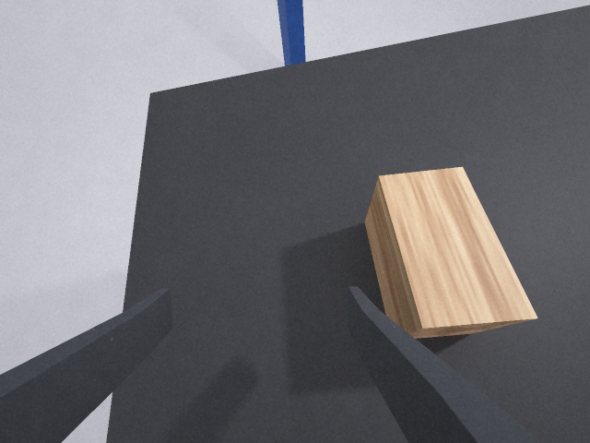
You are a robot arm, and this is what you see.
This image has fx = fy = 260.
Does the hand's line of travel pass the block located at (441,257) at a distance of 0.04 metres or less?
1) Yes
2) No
2
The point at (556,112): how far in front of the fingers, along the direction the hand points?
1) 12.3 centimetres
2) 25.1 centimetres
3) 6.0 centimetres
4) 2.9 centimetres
1
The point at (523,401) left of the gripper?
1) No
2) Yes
1
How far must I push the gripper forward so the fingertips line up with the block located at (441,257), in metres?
0.005 metres
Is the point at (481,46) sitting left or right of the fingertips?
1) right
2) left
1
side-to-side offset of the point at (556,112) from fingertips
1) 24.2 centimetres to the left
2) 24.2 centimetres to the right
2
